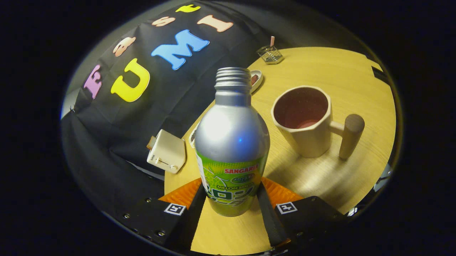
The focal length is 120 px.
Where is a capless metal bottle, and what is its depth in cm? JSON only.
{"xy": [232, 135], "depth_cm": 7.6}
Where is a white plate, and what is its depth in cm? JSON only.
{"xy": [254, 72], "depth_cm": 45.8}
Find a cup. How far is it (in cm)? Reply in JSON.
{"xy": [309, 138], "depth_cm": 11.1}
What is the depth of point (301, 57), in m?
0.345
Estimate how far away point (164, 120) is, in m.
0.679
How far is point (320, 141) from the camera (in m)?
0.115
